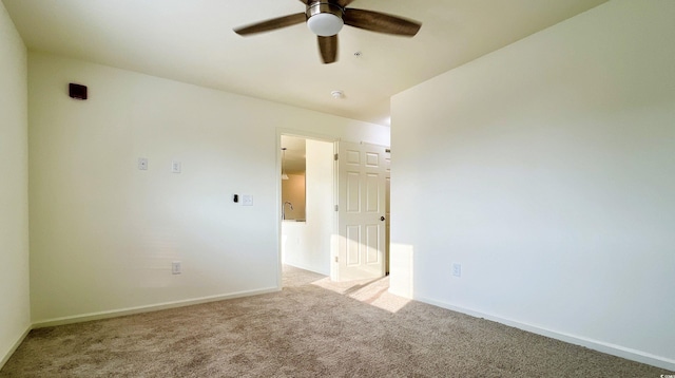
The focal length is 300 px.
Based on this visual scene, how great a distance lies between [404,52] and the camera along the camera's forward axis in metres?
2.58

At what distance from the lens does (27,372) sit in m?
1.84

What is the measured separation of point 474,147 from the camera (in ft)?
9.16

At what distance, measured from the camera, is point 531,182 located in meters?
2.39

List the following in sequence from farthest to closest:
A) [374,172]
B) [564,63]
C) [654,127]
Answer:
[374,172]
[564,63]
[654,127]

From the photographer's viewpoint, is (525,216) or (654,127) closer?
(654,127)

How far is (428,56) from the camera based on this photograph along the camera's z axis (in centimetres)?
267

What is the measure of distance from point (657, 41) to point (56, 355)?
437cm

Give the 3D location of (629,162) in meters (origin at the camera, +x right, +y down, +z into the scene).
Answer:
(1.87, -0.17, 1.93)

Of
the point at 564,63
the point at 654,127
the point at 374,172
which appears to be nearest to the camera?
the point at 654,127

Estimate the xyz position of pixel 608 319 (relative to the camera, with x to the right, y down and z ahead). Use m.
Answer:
(1.79, 0.86, 1.99)

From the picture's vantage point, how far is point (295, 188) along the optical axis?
9.70 meters

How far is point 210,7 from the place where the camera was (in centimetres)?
200

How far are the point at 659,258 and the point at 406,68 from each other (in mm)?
2289

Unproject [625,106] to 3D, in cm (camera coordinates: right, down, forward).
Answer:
(187, -54, 195)

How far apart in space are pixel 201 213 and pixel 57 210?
1.15m

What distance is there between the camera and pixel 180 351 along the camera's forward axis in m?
2.10

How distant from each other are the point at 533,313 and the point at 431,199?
129 cm

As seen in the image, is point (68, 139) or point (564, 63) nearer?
point (564, 63)

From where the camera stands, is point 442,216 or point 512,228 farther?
point 442,216

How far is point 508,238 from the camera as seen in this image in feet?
8.25

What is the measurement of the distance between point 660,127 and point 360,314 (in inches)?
100

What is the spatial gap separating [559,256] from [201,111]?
11.7 feet
